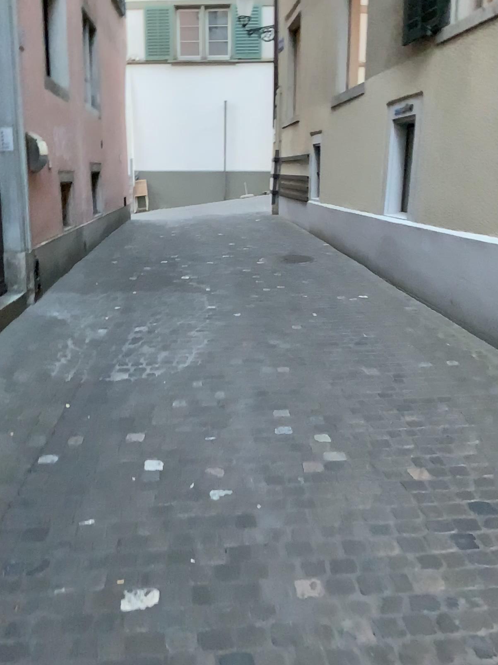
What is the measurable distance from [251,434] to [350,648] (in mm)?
1503

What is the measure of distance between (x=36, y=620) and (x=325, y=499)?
3.99 ft

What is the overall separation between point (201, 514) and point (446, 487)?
3.46 ft

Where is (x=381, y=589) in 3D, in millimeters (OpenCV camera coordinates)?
(438, 850, 2218)

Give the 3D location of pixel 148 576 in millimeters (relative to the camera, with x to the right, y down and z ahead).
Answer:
(-344, 837, 2279)

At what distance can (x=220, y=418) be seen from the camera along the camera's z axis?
358 cm

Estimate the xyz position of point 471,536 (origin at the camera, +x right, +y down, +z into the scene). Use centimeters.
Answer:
(83, 76, 249)

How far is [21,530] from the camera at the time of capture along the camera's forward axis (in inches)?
100

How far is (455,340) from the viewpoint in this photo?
4.98 meters

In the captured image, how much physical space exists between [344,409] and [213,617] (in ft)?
5.79

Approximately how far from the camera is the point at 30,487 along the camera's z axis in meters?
2.86

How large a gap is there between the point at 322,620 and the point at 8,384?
2575 millimetres

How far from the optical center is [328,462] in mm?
3081

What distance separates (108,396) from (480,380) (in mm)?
2271

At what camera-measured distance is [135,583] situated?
2248 millimetres

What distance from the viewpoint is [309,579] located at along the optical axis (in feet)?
7.42

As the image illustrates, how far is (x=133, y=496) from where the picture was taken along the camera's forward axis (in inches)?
110

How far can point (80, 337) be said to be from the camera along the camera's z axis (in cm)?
493
